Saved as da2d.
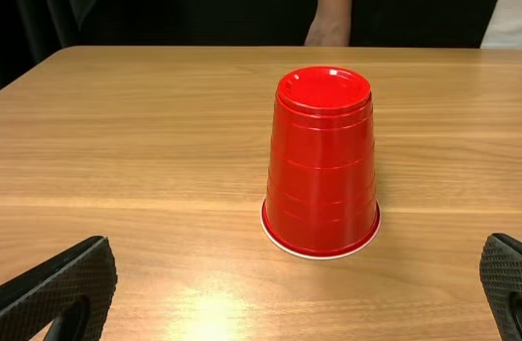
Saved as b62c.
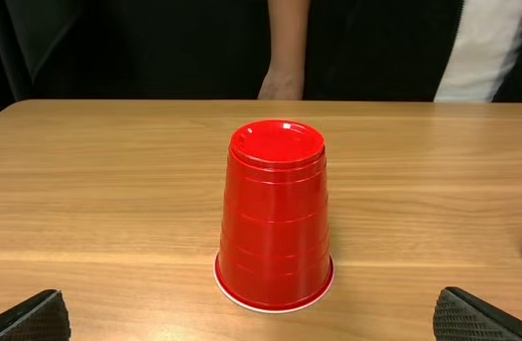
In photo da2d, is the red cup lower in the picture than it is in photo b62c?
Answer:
no
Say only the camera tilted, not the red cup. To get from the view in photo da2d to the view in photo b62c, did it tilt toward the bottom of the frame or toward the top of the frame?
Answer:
toward the top of the frame
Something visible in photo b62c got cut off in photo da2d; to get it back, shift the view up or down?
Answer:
up
